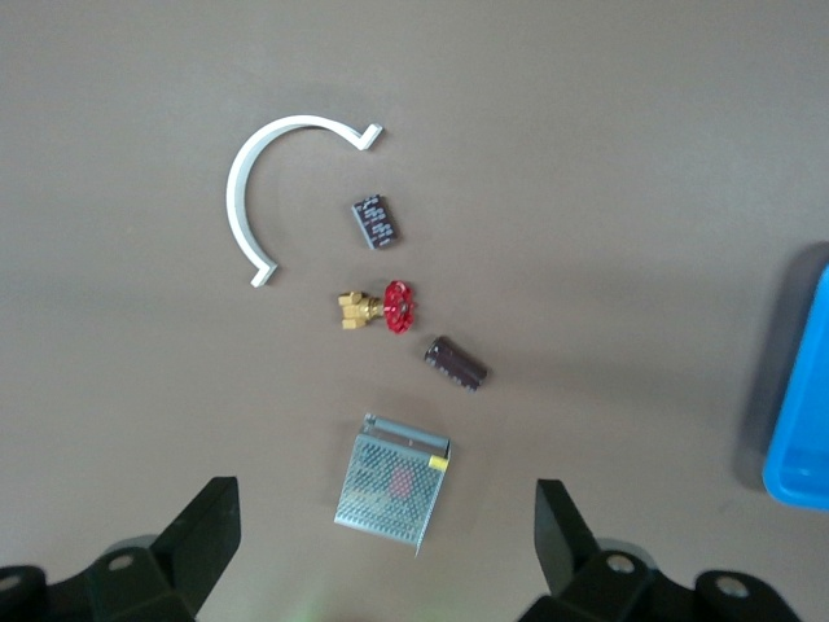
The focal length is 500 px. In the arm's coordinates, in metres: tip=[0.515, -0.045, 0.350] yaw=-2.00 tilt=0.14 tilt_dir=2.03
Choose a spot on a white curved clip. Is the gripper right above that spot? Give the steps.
White curved clip: at (240, 171)
Where the gripper would land: (439, 307)
Gap right in the image ≈ -0.193 m
Gap up in the image ≈ 0.139 m
Image right, in the arm's axes = (cos(yaw), sin(yaw)) = (cos(-2.00), sin(-2.00)) = (-0.416, -0.909)
Image up, in the arm's axes = (-sin(yaw), cos(yaw)) = (0.909, -0.416)
Move = gap right × image right + gap up × image up = -0.193 × (-0.416, -0.909) + 0.139 × (0.909, -0.416) = (0.207, 0.118) m
New position = tip + move = (0.515, -0.045) + (0.207, 0.118) = (0.722, 0.073) m
Length of the move = √(0.207² + 0.118²) = 0.238 m
Lined up (within 0.02 m)? 0.238 ≥ 0.02, so no
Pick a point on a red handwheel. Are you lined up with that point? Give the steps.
Red handwheel: at (398, 301)
Where the gripper would land: (439, 307)
Gap right in the image ≈ -0.038 m
Gap up in the image ≈ 0.013 m
Image right, in the arm's axes = (cos(yaw), sin(yaw)) = (cos(-2.00), sin(-2.00)) = (-0.416, -0.909)
Image up, in the arm's axes = (-sin(yaw), cos(yaw)) = (0.909, -0.416)
Move = gap right × image right + gap up × image up = -0.038 × (-0.416, -0.909) + 0.013 × (0.909, -0.416) = (0.028, 0.029) m
New position = tip + move = (0.515, -0.045) + (0.028, 0.029) = (0.543, -0.016) m
Length of the move = √(0.028² + 0.029²) = 0.040 m
Lined up (within 0.02 m)? 0.040 ≥ 0.02, so no
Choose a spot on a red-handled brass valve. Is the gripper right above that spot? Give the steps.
Red-handled brass valve: at (360, 307)
Where the gripper would land: (439, 307)
Gap right in the image ≈ -0.079 m
Gap up in the image ≈ 0.004 m
Image right, in the arm's axes = (cos(yaw), sin(yaw)) = (cos(-2.00), sin(-2.00)) = (-0.416, -0.909)
Image up, in the arm's axes = (-sin(yaw), cos(yaw)) = (0.909, -0.416)
Move = gap right × image right + gap up × image up = -0.079 × (-0.416, -0.909) + 0.004 × (0.909, -0.416) = (0.036, 0.070) m
New position = tip + move = (0.515, -0.045) + (0.036, 0.070) = (0.551, 0.025) m
Length of the move = √(0.036² + 0.070²) = 0.079 m
Lined up (within 0.02 m)? 0.079 ≥ 0.02, so no
